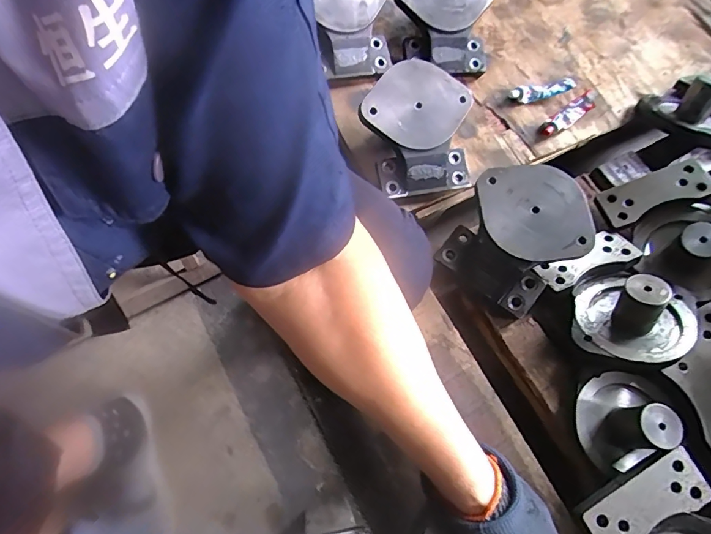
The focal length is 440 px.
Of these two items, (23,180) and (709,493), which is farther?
(709,493)

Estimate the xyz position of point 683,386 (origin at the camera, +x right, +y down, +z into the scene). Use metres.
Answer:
(0.394, 0.143, 0.528)

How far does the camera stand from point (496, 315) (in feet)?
1.98

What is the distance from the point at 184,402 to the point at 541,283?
56.1cm

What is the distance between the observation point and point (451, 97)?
2.192 ft

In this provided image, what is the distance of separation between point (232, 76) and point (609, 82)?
0.77 meters

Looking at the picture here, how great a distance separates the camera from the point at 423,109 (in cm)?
66.5

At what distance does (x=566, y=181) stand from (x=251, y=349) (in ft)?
1.73

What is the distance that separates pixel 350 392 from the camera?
279 mm

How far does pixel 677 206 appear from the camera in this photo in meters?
0.60

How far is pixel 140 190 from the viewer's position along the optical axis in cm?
18.0

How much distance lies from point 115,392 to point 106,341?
0.278 ft

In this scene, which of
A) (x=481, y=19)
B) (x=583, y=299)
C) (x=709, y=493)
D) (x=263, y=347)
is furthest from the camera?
(x=481, y=19)

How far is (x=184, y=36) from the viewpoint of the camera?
14.1cm

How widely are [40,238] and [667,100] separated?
0.82m

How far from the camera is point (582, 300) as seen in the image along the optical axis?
0.59 meters

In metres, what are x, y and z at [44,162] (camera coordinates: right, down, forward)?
(-0.122, -0.041, 0.173)

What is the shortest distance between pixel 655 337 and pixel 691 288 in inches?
3.99

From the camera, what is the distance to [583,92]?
2.348 ft

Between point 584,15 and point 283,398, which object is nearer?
point 283,398

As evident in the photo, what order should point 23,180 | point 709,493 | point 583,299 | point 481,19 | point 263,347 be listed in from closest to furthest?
point 23,180 → point 709,493 → point 583,299 → point 263,347 → point 481,19

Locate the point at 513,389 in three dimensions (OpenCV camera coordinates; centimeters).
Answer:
(21.6, 16.8, 60.4)

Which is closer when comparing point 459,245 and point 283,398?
point 459,245
